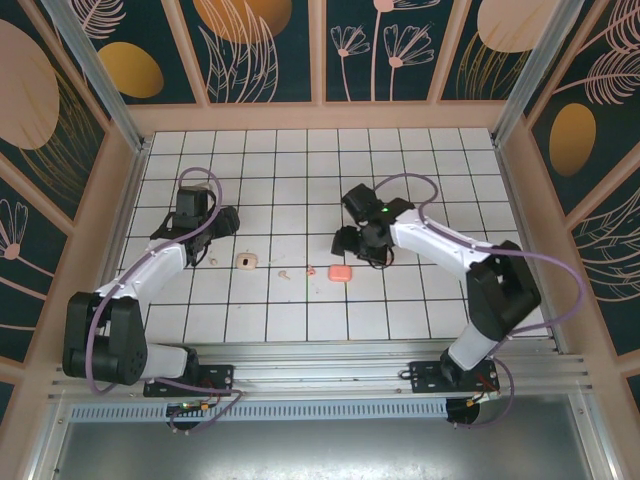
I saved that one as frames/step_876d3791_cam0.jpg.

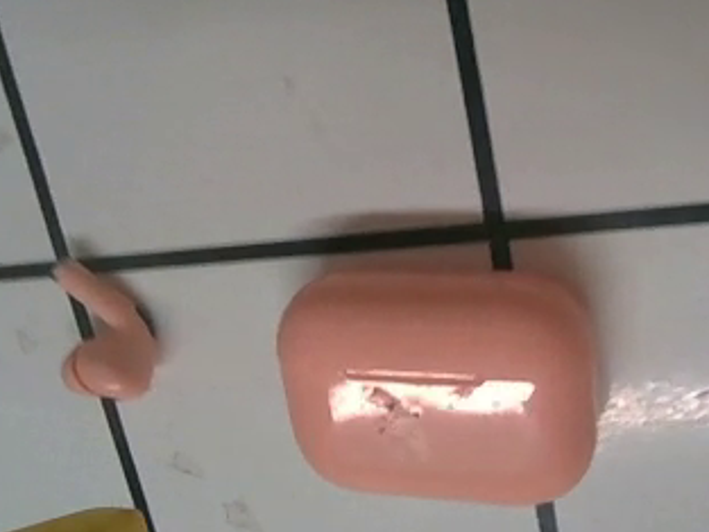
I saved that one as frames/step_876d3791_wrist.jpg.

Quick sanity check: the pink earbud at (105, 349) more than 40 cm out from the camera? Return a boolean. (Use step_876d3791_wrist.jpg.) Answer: false
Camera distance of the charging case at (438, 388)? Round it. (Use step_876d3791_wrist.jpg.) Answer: approx. 16 cm
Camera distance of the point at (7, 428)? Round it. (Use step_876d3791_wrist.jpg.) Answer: approx. 23 cm
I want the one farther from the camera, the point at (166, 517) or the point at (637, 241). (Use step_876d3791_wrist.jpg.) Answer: the point at (166, 517)
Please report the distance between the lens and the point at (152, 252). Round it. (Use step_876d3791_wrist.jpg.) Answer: approx. 20 cm
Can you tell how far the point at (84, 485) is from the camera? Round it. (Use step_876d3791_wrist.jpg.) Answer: approx. 23 cm
